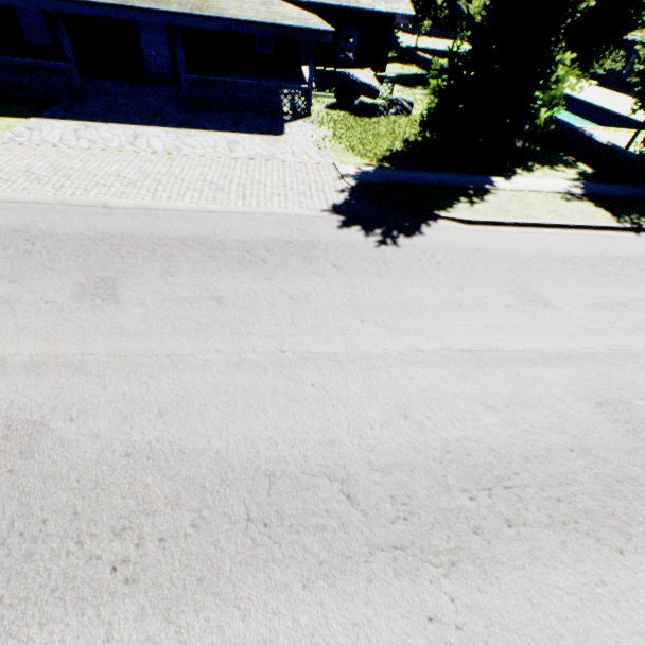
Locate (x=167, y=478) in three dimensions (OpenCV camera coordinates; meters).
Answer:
(-1.70, 1.72, 3.69)

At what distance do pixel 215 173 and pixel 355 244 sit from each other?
483 centimetres

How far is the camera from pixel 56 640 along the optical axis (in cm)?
273

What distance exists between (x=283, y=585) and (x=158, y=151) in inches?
456

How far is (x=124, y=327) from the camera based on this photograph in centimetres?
520

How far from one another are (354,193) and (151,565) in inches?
353

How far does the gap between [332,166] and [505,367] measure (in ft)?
27.6

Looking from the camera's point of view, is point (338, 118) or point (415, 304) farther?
point (338, 118)

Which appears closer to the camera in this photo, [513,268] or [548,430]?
[548,430]

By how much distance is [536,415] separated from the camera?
4785mm

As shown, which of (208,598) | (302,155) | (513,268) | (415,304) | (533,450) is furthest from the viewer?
(302,155)

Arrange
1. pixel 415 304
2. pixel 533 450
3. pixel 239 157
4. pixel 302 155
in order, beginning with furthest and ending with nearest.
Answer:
pixel 302 155 → pixel 239 157 → pixel 415 304 → pixel 533 450

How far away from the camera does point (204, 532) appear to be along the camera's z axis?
133 inches

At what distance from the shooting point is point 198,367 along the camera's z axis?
15.7 feet

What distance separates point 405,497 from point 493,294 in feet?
15.1

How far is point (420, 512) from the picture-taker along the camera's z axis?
3.71 metres

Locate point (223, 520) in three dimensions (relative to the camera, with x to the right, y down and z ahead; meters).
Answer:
(-1.02, 2.04, 3.46)

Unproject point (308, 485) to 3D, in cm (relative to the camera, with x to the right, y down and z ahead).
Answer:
(-16, 183, 379)

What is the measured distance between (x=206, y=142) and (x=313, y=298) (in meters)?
8.51

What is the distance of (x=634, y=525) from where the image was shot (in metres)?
3.84

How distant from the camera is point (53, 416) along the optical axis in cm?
407

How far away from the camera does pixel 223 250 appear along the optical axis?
6.90 meters

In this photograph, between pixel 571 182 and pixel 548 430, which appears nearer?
pixel 548 430
